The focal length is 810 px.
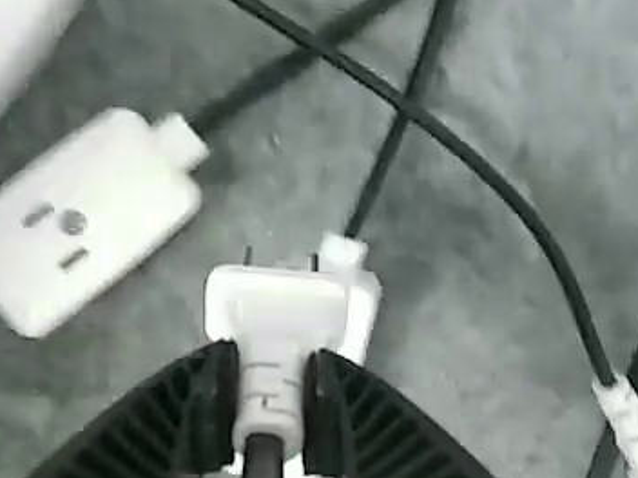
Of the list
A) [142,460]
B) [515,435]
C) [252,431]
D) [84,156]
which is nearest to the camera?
[142,460]

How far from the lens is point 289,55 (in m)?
0.19

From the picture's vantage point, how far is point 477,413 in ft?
0.66

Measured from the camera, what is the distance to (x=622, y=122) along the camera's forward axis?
19.3cm

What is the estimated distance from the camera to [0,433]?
20.4 cm

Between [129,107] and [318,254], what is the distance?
5.6cm

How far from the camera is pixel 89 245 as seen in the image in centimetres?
17.7

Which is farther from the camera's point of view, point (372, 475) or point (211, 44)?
point (211, 44)

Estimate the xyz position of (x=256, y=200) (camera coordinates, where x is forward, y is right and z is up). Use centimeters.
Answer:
(19.6, -1.5, 0.9)

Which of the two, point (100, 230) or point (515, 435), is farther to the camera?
point (515, 435)

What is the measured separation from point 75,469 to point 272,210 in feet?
0.35

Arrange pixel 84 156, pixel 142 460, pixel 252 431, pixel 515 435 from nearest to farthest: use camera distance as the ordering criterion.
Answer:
pixel 142 460
pixel 252 431
pixel 84 156
pixel 515 435

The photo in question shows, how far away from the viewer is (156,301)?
0.653 ft

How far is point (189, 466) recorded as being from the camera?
0.356 feet

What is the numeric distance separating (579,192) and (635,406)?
0.170ft

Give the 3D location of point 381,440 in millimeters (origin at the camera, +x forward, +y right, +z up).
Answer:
(109, 8, -27)

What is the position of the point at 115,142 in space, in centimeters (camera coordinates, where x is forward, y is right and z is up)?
(17.6, -4.4, 2.1)

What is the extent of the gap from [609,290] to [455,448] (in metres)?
0.11

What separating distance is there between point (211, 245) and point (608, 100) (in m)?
0.10

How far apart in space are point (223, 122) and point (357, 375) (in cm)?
8.9

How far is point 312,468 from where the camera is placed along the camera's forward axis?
0.12 meters

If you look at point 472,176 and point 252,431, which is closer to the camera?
point 252,431

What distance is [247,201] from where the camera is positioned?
0.20m
